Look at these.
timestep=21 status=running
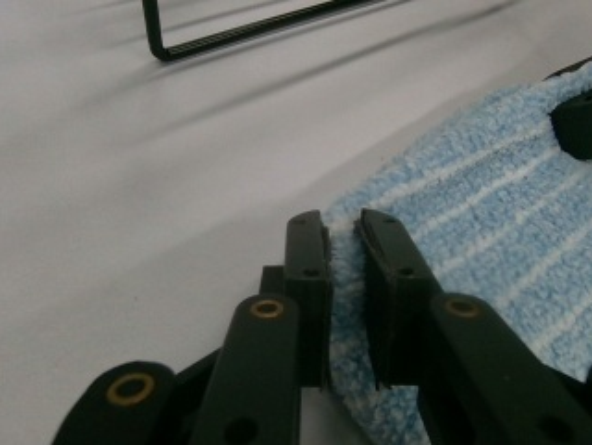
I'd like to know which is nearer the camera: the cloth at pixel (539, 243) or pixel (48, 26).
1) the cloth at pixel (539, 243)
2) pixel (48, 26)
1

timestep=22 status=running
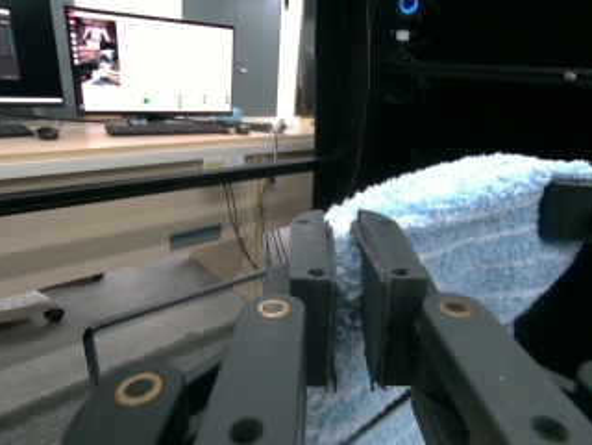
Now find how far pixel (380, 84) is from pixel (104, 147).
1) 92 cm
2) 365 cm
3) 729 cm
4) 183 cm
1

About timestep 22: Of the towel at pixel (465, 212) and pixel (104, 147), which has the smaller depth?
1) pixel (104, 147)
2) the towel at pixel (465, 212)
2

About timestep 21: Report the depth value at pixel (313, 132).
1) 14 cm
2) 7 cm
1

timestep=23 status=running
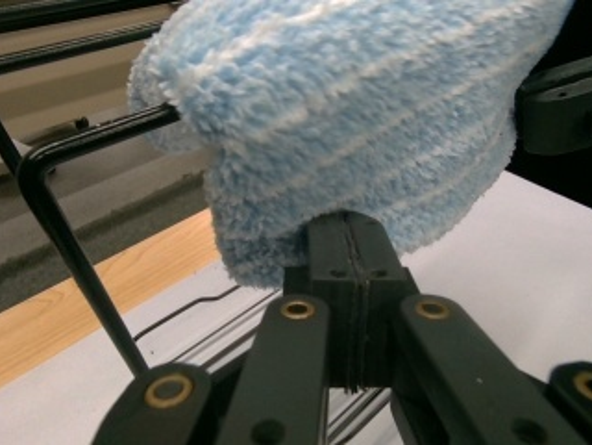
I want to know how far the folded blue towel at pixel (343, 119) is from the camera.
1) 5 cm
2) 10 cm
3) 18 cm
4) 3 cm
2

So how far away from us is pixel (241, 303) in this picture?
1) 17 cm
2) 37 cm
2

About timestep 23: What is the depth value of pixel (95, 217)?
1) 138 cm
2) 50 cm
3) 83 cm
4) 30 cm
1

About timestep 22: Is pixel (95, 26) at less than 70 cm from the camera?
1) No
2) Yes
1

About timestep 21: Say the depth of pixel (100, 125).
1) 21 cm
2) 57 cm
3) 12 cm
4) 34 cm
3

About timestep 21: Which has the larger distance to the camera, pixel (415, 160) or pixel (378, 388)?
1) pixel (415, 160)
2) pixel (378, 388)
1

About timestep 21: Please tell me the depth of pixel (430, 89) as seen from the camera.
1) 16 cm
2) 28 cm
1

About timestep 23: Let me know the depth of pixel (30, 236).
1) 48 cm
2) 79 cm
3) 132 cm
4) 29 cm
3

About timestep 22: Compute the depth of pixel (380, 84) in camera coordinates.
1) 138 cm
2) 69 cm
1

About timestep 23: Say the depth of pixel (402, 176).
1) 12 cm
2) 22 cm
1

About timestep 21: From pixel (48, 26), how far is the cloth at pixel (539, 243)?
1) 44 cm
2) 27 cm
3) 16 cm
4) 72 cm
3

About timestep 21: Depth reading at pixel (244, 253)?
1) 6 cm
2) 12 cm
2

